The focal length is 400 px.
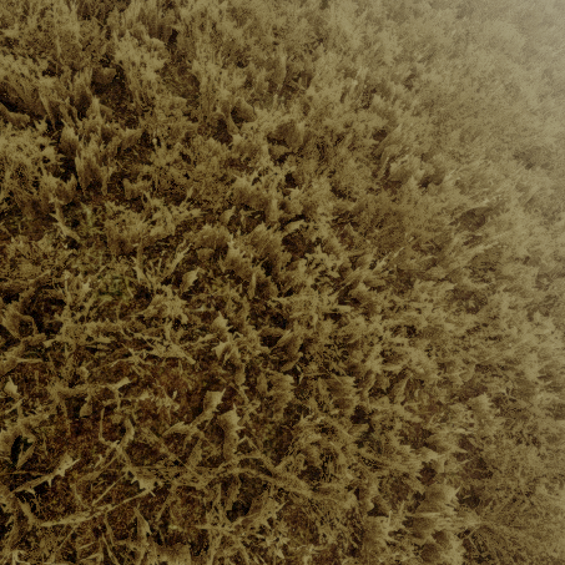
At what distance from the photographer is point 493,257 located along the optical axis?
13.8 feet

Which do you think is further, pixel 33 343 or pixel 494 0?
pixel 494 0

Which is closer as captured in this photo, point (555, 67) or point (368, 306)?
point (368, 306)

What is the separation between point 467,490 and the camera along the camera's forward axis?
11.5 ft

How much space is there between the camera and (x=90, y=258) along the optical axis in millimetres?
3061

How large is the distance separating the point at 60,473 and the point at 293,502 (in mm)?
1470

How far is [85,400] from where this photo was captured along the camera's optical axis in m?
2.74

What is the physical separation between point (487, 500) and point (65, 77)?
4964 millimetres

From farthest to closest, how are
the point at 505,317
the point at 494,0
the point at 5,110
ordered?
the point at 494,0, the point at 505,317, the point at 5,110

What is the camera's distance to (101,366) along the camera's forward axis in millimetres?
2843

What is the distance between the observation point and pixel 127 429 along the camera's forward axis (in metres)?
2.66

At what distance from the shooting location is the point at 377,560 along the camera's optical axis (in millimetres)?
2873

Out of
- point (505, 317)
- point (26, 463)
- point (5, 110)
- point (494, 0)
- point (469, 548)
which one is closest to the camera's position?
point (26, 463)

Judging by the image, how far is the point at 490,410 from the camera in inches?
152

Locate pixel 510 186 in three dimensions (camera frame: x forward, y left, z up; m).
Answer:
(4.73, -2.70, 1.16)

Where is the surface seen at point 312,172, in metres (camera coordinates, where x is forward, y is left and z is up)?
(3.84, -0.29, 1.09)

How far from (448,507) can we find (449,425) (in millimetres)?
724

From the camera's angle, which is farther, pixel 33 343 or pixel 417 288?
pixel 417 288

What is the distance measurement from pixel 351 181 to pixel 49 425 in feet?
10.6

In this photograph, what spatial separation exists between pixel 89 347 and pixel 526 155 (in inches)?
226

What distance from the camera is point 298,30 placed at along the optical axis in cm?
438

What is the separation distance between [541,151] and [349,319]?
397 cm

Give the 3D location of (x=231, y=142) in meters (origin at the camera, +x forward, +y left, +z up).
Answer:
(3.77, 0.50, 1.37)
